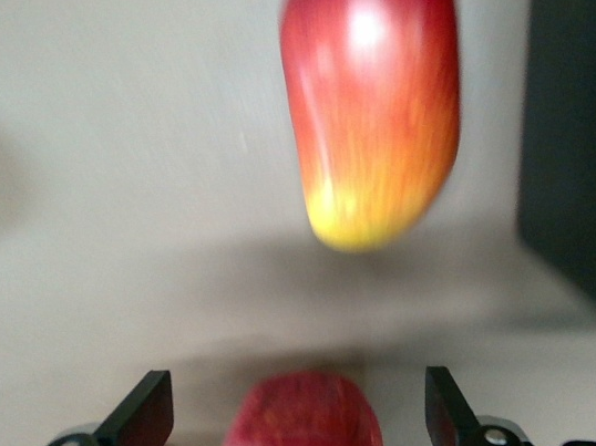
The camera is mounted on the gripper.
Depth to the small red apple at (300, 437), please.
14.9 centimeters.
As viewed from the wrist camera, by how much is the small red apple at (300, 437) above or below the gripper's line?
Go 1.4 centimeters down.
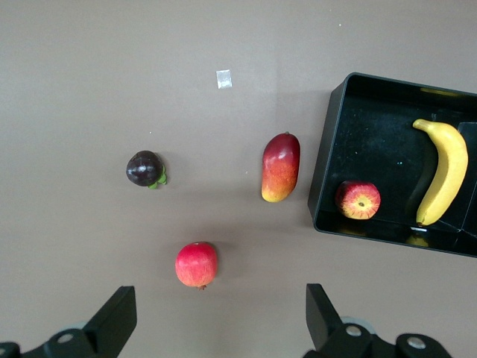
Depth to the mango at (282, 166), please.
47.4 centimeters.
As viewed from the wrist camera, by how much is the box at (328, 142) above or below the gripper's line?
Go 9.8 centimeters up.
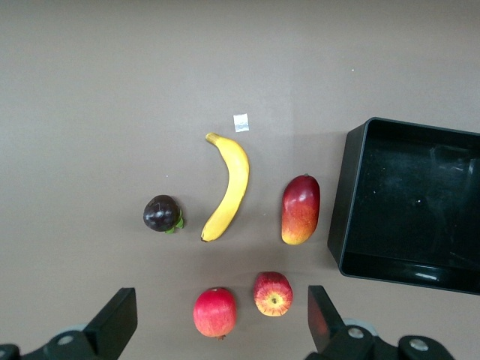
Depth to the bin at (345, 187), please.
47.3 centimeters.
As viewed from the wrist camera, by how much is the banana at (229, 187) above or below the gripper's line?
Go 2.5 centimeters up.
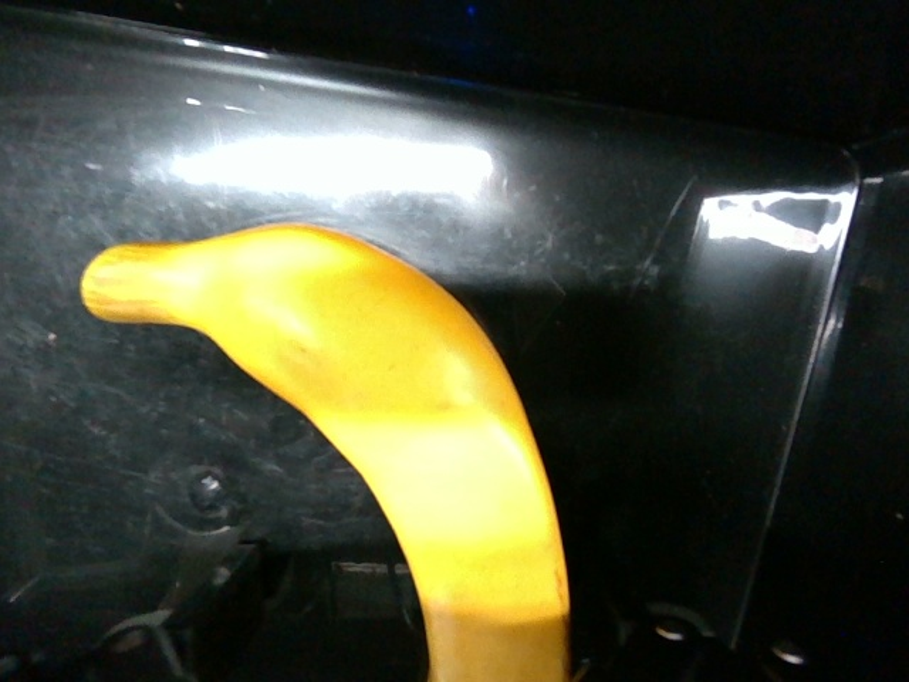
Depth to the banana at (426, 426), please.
10.1 centimeters.
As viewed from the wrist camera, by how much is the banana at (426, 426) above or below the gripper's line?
Go 5.3 centimeters up.
